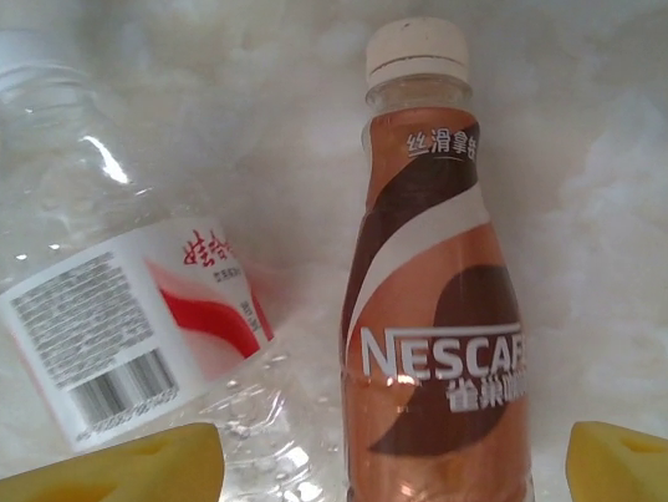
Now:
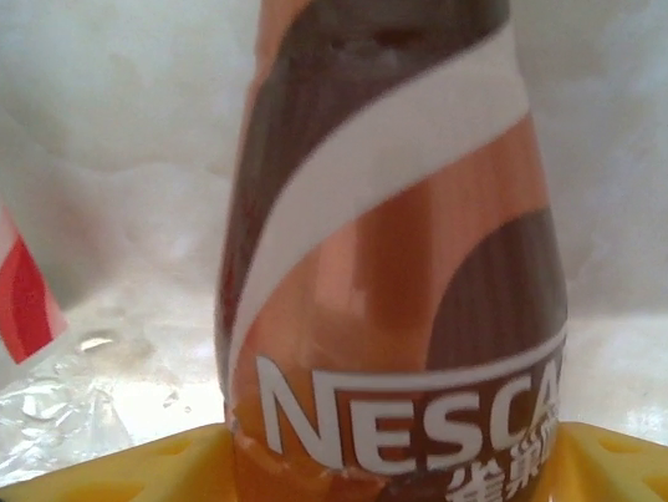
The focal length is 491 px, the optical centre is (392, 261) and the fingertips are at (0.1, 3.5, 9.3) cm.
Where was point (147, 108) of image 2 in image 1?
[307, 234]
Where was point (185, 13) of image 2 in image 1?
[331, 185]
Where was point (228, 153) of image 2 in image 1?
[349, 255]
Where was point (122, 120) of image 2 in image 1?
[292, 240]
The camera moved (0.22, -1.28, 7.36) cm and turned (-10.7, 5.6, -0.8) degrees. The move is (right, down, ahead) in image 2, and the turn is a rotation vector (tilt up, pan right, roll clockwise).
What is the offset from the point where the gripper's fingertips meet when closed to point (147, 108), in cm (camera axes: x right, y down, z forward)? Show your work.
Match in image 1: (307, 234)
Lens distortion: small
With the camera's turn undone = (307, 234) rotated by (10.7, -5.6, 0.8) degrees = (254, 137)
Parallax in x = 254 - 147 = 107 px
Pixels from centre = 254 - 392 = -138 px
Depth = (focal length · move right - pixels from centre · move ahead) / parallax = (491 · 0.22 - (-138) · 7.36) / 107 = (108.02 - (-1015.68)) / 107 = 1123.7 / 107 = 10.5 cm
Right of the camera = (x - centre x) · depth / focal length = (147 - 392) · 10.5 / 491 = -5.2 cm
Down from the camera = (y - centre y) · depth / focal length = (108 - 261) · 10.5 / 491 = -3.3 cm
From the fingertips = (right, down, depth) - fingertips = (-5.2, -3.3, 10.5) - (0.1, 3.5, 9.3) = (-5.3, -6.8, 1.2) cm
Between the fingers? no
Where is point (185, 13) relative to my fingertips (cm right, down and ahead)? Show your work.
Match in image 1: (331, 185)
Lens distortion: small
With the camera's turn undone = (331, 185) rotated by (10.7, -5.6, 0.8) degrees = (279, 84)
Parallax in x = 279 - 185 = 94 px
Pixels from centre = 279 - 392 = -113 px
Depth = (focal length · move right - pixels from centre · move ahead) / parallax = (491 · 0.22 - (-113) · 7.36) / 94 = (108.02 - (-831.68)) / 94 = 939.7 / 94 = 10.0 cm
Right of the camera = (x - centre x) · depth / focal length = (185 - 392) · 10.0 / 491 = -4.2 cm
Down from the camera = (y - centre y) · depth / focal length = (13 - 261) · 10.0 / 491 = -5.1 cm
From the fingertips = (right, down, depth) - fingertips = (-4.2, -5.1, 10.0) - (0.1, 3.5, 9.3) = (-4.3, -8.6, 0.7) cm
Between the fingers? no
